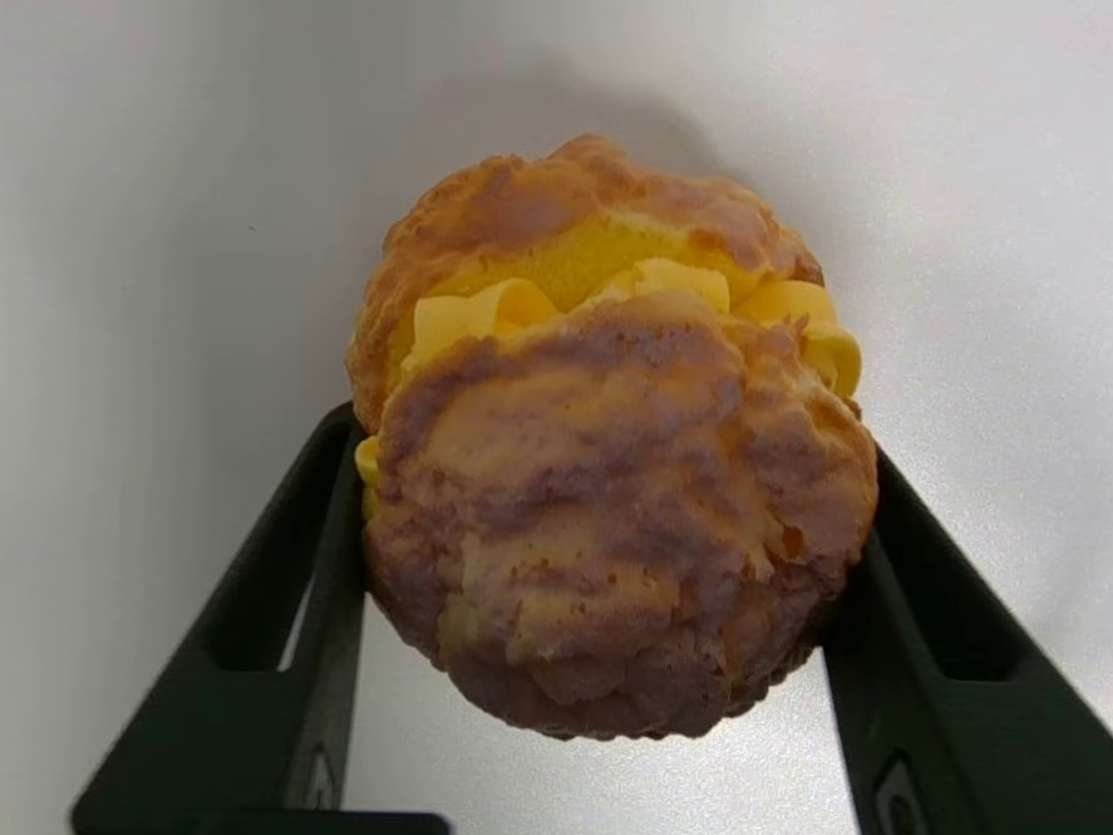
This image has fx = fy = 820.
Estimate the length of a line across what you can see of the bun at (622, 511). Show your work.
Physical size ≈ 7.5 cm
Endpoints: (578, 139), (649, 736)
Size in the image = sqrt((649 - 578)^2 + (736 - 139)^2) = 601 px
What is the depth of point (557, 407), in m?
0.09
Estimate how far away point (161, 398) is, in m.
0.14
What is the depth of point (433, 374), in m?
0.09
